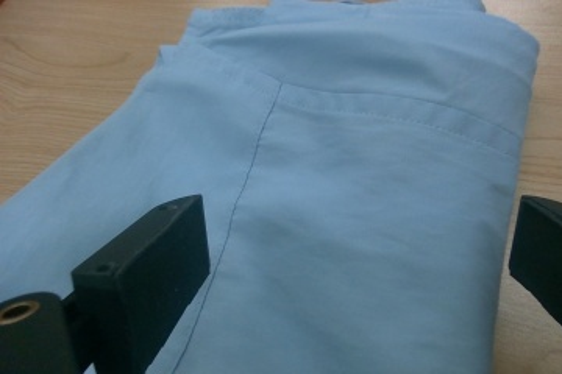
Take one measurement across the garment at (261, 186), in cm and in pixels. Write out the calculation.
True size ≈ 15.8 cm
Edge pixels: (28, 186), (514, 186)
Size in the image = 514 - 28 = 486 px
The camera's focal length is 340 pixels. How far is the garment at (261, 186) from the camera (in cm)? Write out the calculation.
Distance = focal length * true size / size in the image = 340 * 15.8 / 486 = 11.1 cm
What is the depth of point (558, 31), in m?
0.161
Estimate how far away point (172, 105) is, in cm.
13.0
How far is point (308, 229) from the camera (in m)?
0.109
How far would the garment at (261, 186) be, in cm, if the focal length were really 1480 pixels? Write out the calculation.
Distance = focal length * true size / size in the image = 1480 * 15.8 / 486 = 48.1 cm
